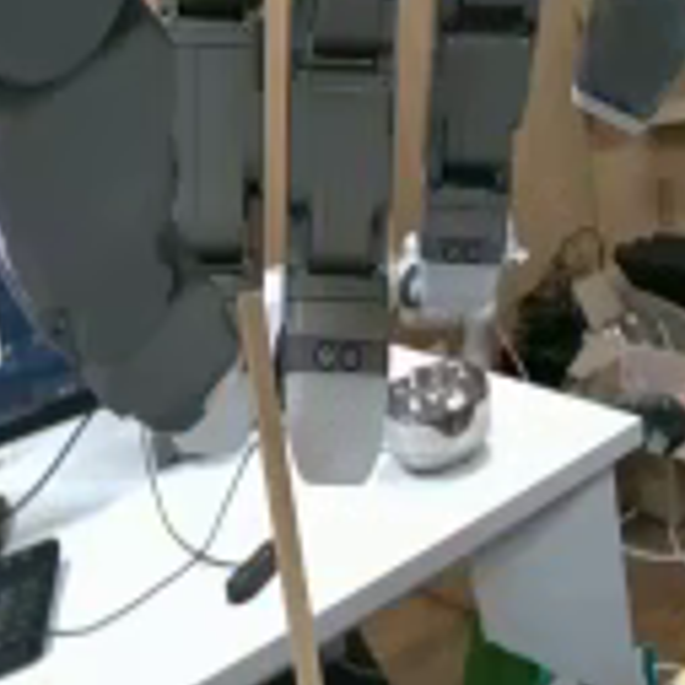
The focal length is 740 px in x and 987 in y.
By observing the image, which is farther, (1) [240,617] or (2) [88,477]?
(2) [88,477]

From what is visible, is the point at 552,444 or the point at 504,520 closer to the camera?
the point at 504,520

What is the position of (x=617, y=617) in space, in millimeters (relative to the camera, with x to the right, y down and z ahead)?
(260, 195, 724)

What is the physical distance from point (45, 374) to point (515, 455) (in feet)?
1.62

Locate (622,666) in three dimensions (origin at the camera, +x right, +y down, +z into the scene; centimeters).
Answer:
(27.0, 23.4, 74.0)

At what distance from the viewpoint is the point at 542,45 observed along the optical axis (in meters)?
3.15

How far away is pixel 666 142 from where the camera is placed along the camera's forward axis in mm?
2908

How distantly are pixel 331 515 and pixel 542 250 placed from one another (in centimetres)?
274.3

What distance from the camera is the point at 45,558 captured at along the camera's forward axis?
2.275 ft

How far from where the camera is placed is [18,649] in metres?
0.58

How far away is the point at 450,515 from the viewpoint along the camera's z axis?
2.074 ft

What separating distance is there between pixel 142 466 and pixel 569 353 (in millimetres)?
2321

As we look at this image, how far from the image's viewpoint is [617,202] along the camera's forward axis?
3.18m

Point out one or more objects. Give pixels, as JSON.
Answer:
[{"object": "chopstick", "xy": [299, 606]}]

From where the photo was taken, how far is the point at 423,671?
1688 mm

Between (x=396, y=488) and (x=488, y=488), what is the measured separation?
8.6cm

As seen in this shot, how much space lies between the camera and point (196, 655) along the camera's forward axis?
0.55 metres

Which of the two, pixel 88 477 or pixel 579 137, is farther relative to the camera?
pixel 579 137
